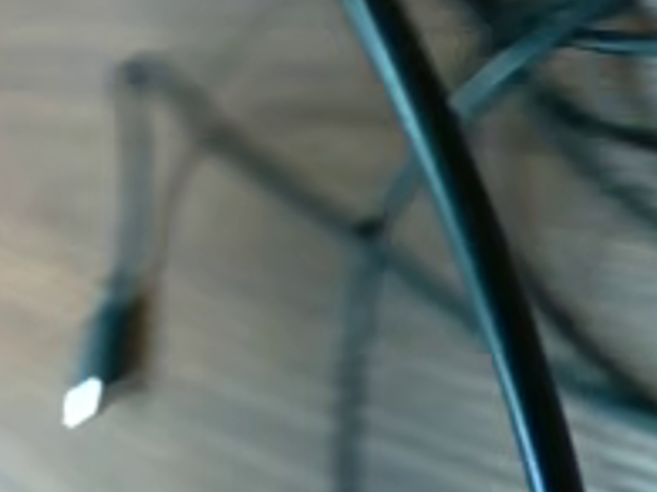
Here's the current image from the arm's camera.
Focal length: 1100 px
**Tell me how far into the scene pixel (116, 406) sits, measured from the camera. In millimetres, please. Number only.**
350

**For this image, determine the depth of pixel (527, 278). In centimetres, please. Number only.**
20.8

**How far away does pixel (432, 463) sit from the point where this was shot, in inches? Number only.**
9.5

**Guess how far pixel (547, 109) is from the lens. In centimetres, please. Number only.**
19.7

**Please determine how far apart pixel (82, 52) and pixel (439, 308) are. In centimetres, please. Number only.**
14.2

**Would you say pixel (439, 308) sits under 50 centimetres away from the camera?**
yes

